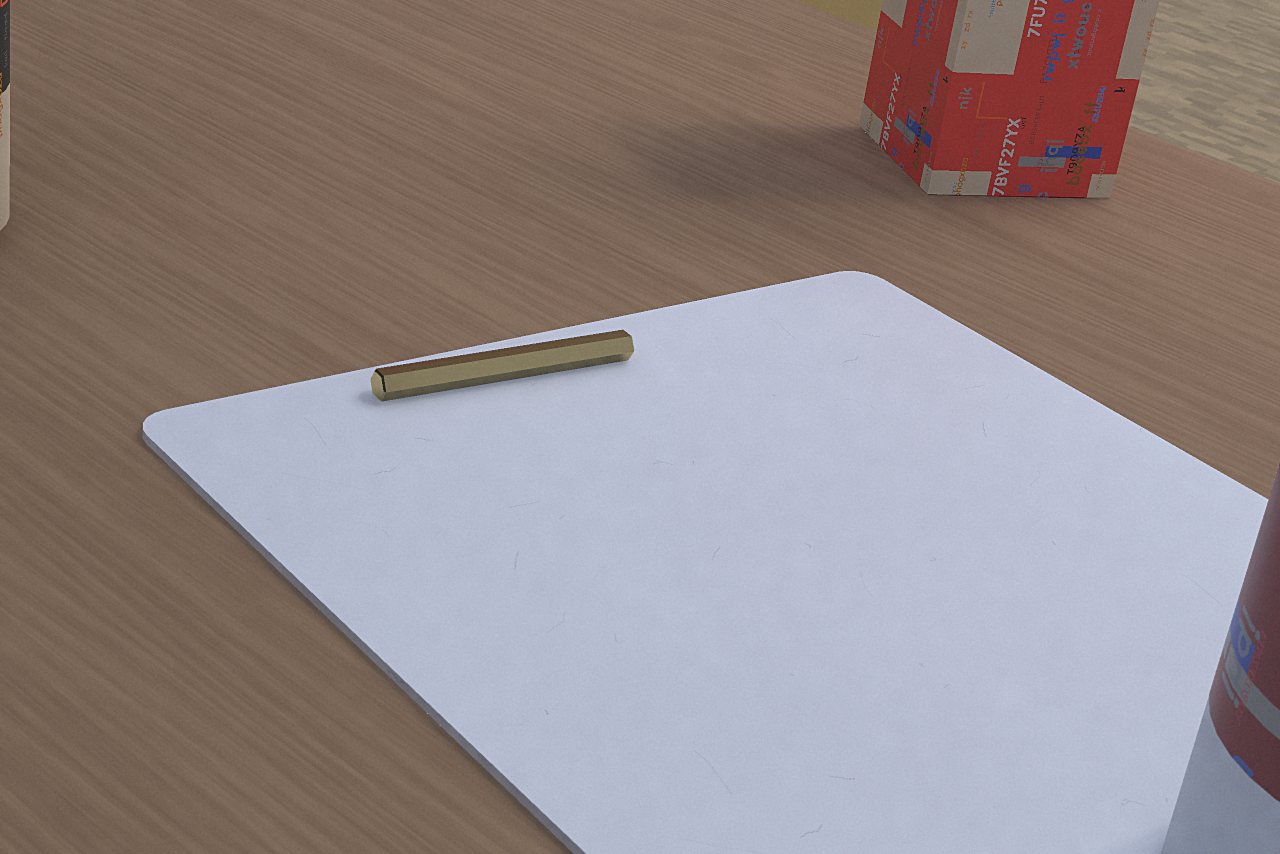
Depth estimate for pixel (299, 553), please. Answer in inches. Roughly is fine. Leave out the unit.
20
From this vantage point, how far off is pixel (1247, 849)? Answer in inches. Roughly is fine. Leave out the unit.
16
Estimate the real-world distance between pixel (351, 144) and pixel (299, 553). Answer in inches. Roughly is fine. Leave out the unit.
11
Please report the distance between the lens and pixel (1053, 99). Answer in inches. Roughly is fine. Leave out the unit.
30
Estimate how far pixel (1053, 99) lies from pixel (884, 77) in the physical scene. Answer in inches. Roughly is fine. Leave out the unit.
3
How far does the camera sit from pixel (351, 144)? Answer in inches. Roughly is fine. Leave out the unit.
29
